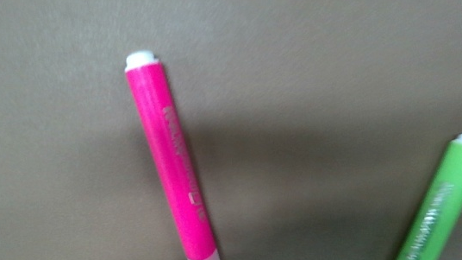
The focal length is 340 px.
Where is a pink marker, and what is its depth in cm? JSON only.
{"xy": [146, 79], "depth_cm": 14.2}
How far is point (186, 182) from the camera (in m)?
0.156
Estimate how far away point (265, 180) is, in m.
0.165
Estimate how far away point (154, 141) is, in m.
0.150
